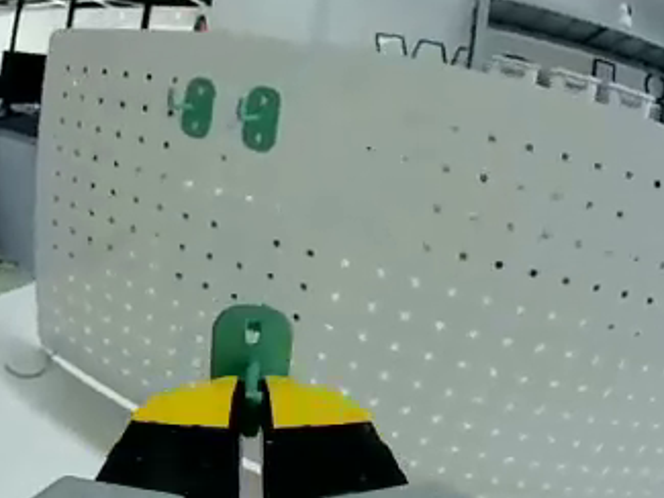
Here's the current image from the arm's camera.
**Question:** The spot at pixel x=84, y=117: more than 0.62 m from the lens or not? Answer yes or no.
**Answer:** No

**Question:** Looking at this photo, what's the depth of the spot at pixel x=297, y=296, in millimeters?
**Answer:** Around 314 mm

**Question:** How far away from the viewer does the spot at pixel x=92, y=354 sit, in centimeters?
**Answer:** Around 39.3 cm

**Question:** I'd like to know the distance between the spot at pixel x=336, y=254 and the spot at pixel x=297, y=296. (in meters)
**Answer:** Around 0.045 m

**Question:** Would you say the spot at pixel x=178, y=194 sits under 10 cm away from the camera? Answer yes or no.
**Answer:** No

